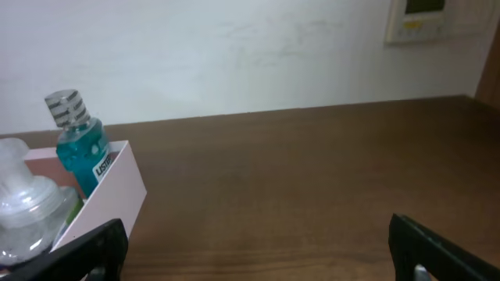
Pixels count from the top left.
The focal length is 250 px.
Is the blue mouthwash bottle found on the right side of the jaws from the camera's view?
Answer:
no
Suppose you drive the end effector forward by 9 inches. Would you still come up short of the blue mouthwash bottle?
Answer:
no
